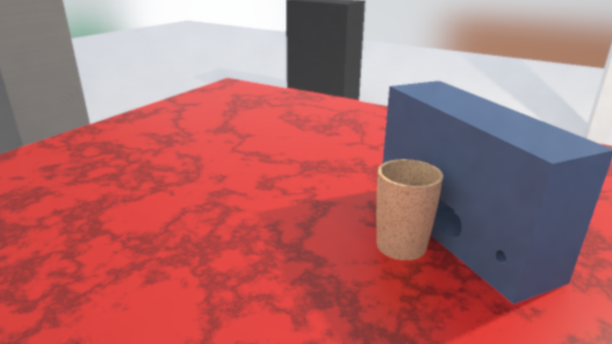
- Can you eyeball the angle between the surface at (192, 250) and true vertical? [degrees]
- ~90°
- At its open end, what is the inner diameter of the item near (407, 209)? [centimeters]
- ~5 cm
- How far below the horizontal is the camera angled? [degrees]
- ~26°
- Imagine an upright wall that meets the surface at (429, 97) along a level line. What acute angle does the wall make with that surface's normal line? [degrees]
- ~1°
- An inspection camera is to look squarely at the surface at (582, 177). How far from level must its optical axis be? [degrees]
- ~0°
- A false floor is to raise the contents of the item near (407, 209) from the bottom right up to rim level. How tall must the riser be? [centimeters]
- ~7 cm
